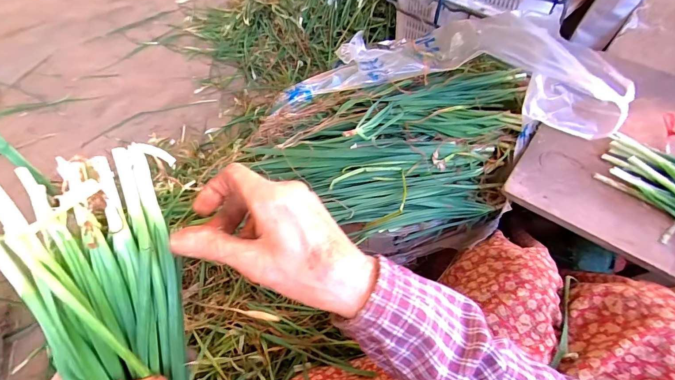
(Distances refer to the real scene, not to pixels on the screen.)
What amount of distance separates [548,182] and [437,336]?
1.348 ft

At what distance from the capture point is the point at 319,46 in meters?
1.39

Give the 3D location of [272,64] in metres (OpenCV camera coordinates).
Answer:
(-0.250, -0.485, 1.330)

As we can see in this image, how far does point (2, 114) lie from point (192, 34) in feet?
2.52

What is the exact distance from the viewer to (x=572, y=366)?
367 mm

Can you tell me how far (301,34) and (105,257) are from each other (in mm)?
1294

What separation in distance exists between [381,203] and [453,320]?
0.958ft

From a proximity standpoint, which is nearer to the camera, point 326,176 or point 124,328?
point 124,328

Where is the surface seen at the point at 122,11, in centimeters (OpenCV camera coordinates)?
(-109.3, -90.6, 174.7)

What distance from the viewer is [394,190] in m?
0.52

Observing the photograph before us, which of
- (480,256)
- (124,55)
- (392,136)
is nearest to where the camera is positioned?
(480,256)

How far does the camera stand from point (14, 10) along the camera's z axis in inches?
68.66

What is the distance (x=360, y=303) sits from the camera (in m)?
0.21

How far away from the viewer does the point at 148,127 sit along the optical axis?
3.992ft

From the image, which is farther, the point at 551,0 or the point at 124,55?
the point at 124,55

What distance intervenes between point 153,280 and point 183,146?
3.252 ft

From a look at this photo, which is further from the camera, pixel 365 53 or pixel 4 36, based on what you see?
pixel 4 36

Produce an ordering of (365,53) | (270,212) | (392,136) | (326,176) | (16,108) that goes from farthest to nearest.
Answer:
(16,108) > (365,53) > (392,136) > (326,176) > (270,212)

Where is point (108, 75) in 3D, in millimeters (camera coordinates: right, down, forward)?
(-943, -469, 1412)

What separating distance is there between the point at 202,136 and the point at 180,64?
0.52 meters

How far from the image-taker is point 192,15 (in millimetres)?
1652

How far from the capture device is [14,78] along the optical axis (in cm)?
139.8

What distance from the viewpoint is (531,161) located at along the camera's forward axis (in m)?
0.55
